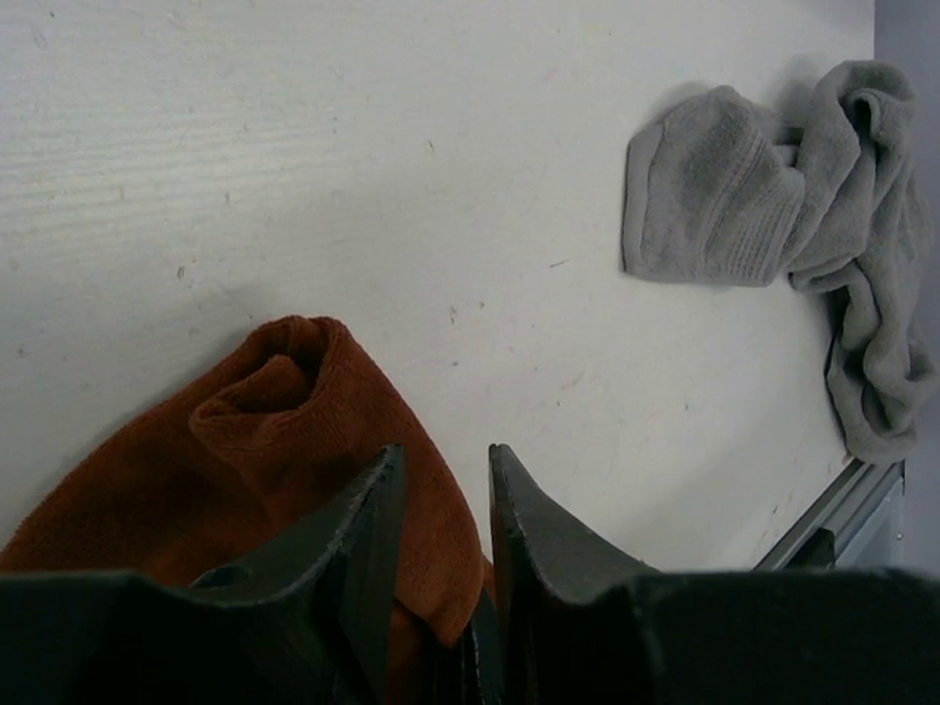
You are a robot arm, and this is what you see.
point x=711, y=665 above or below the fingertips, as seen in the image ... below
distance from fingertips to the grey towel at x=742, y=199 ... 25 centimetres
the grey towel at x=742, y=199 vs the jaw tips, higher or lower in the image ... higher
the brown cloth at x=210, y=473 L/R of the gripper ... left
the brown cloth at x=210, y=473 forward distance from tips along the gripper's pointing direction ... 1 centimetre
